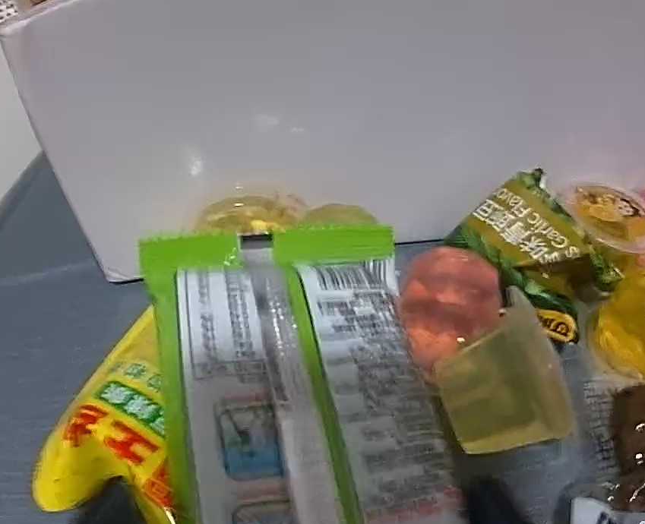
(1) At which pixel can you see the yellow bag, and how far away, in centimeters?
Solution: (117, 429), 10 centimeters
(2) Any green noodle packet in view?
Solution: yes
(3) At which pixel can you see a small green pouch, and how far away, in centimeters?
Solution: (531, 239), 15 centimeters
